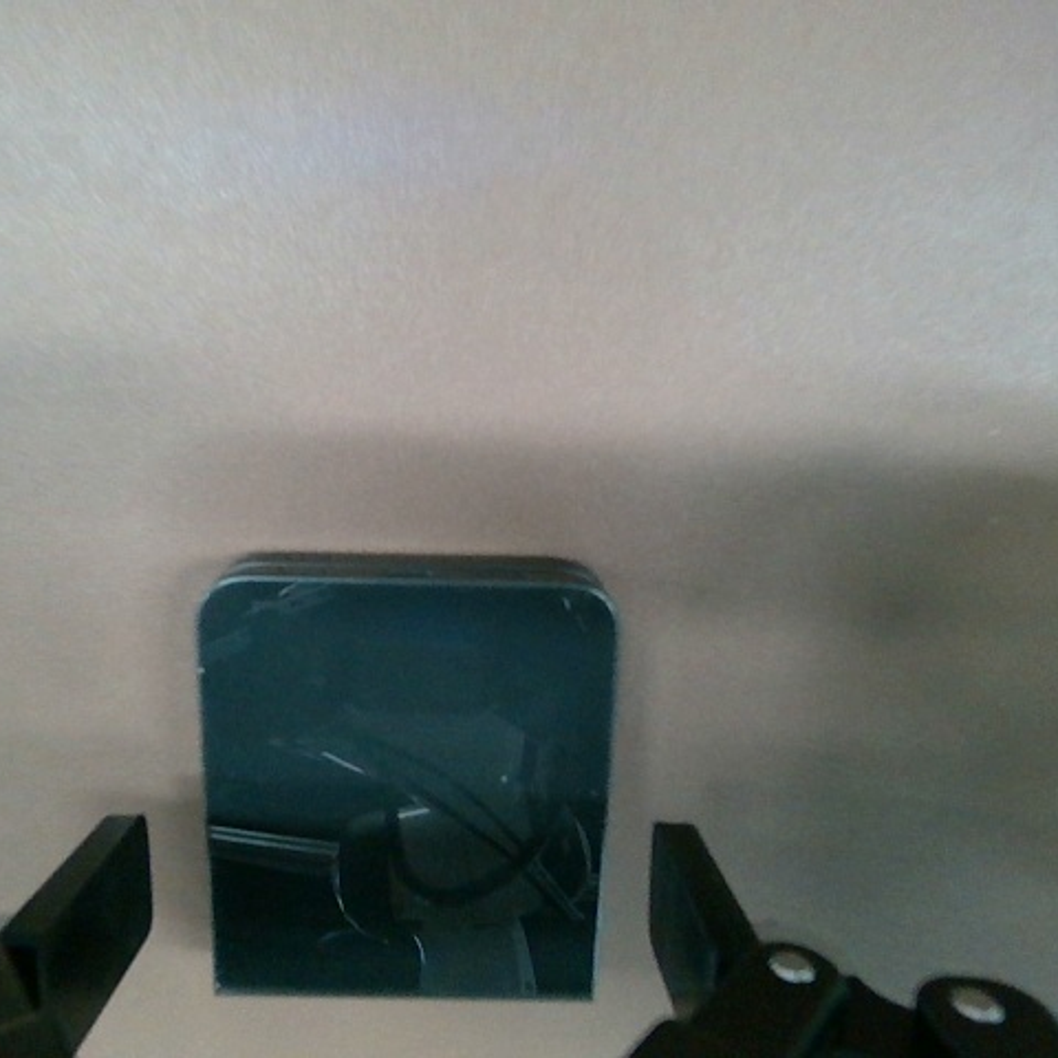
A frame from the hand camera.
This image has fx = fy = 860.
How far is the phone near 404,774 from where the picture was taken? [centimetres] 15.1 cm
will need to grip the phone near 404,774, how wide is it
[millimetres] 71 mm
